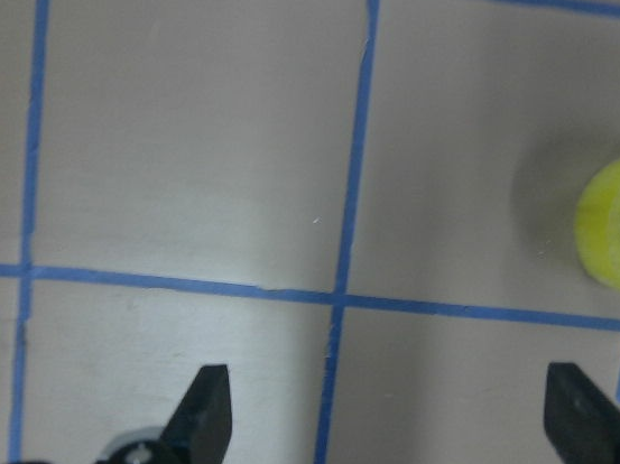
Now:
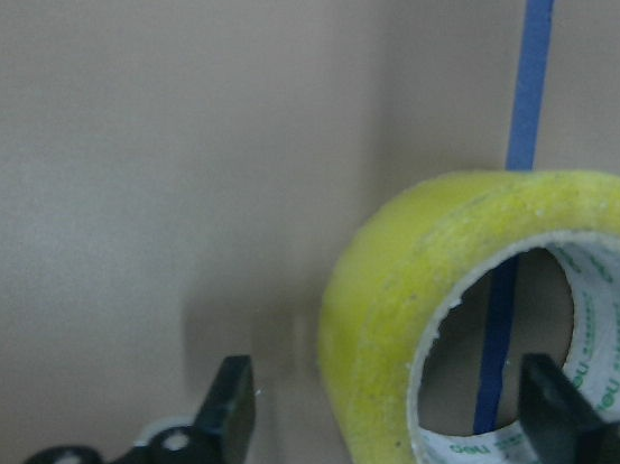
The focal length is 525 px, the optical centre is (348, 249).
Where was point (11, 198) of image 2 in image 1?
[465, 160]
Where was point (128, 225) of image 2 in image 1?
[504, 172]
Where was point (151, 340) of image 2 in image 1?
[507, 217]
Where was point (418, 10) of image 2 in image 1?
out of view
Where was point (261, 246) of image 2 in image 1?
[552, 182]
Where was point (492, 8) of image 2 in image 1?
out of view
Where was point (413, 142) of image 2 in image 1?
[616, 142]
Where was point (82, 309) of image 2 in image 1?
[484, 203]
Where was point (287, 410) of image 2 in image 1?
[556, 253]
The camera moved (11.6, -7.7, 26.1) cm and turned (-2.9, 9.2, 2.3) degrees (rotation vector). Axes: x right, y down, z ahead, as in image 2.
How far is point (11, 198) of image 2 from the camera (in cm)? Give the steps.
Same point in image 1: (465, 160)
Lens distortion: small
Without the rotation = (465, 160) rotated by (2.9, -9.2, -2.3) degrees = (375, 132)
Disparity in x = 375 - 11 = 364 px
Pixels from centre = 375 - 348 = 27 px
Depth = (focal length * move right - pixels from centre * move ahead) / disparity = (525 * 11.6 - 27 * 26.1) / 364 = (6090 - 704.7) / 364 = 5385.3 / 364 = 14.8 cm
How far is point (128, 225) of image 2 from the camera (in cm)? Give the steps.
Same point in image 1: (504, 172)
Lens distortion: small
Without the rotation = (504, 172) rotated by (2.9, -9.2, -2.3) degrees = (413, 143)
Disparity in x = 413 - 128 = 285 px
Pixels from centre = 413 - 348 = 65 px
Depth = (focal length * move right - pixels from centre * move ahead) / disparity = (525 * 11.6 - 65 * 26.1) / 285 = (6090 - 1696.5) / 285 = 4393.5 / 285 = 15.4 cm
